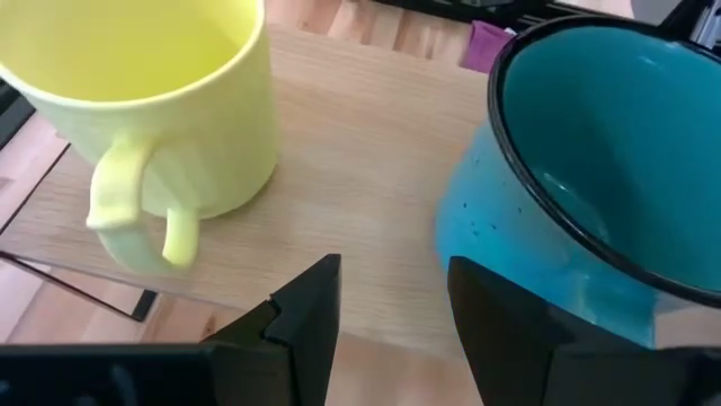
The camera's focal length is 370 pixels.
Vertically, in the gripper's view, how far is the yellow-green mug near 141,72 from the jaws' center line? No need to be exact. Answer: Up 0.06 m
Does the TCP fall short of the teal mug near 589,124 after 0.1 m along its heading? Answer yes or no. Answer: No
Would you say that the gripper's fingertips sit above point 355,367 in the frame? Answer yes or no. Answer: Yes
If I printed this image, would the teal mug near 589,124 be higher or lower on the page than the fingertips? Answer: Higher
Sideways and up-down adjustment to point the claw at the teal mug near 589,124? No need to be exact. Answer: Right 0.09 m and up 0.03 m
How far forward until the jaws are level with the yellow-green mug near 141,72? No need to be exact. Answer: 0.08 m
